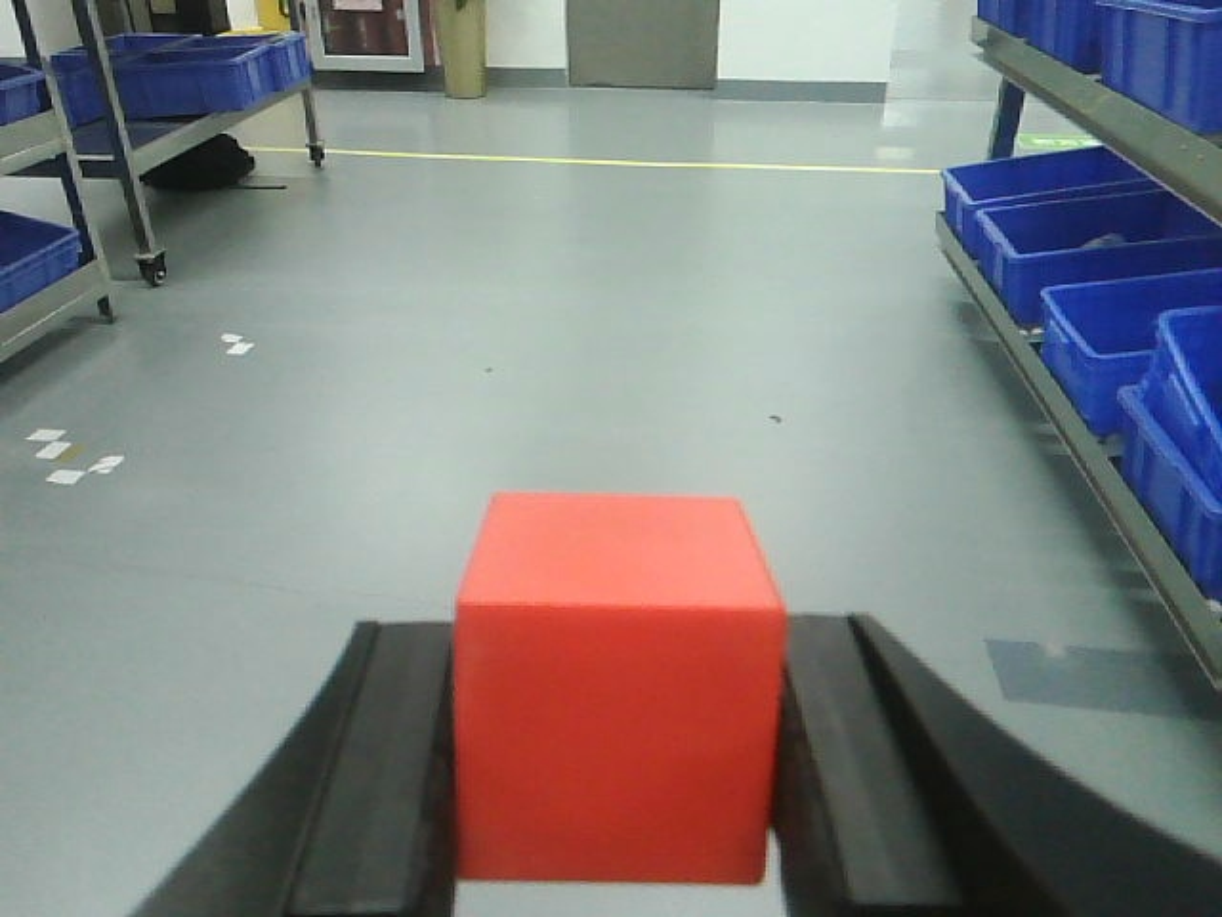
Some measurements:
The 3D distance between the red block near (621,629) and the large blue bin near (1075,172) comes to 2.8 meters.
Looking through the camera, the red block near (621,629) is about 0.1 meters away.
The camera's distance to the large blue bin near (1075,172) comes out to 2.5 meters.
